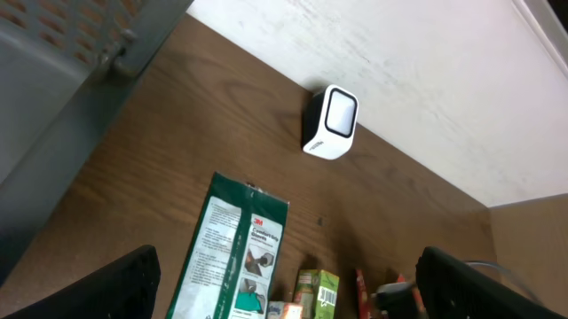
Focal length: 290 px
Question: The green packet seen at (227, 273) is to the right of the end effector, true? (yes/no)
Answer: No.

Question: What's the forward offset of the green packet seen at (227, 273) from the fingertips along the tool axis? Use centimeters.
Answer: Approx. 21.1 centimeters.

